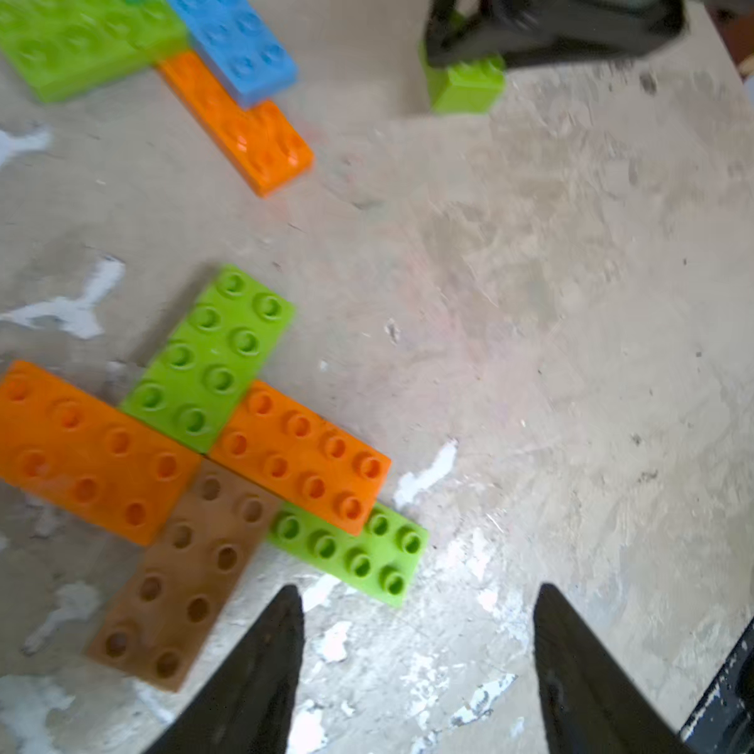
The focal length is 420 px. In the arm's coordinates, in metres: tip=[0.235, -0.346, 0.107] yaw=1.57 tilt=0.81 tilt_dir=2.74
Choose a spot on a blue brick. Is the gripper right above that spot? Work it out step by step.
Blue brick: at (237, 45)
Where the gripper would land: (343, 558)
Gap right in the image: about -0.059 m
Gap up in the image: about 0.203 m
Image right, in the arm's axes = (cos(yaw), sin(yaw)) = (cos(1.57), sin(1.57)) = (0.001, 1.000)
Image up, in the arm's axes = (-sin(yaw), cos(yaw)) = (-1.000, 0.001)
Move = gap right * image right + gap up * image up = -0.059 * (0.001, 1.000) + 0.203 * (-1.000, 0.001) = (-0.203, -0.059) m
Goal = tip + move = (0.235, -0.346) + (-0.203, -0.059) = (0.032, -0.405) m
Distance to move = sqrt((-0.203)^2 + (-0.059)^2) = 0.211 m
Lined up (within 0.02 m)? 0.211 >= 0.02, so no
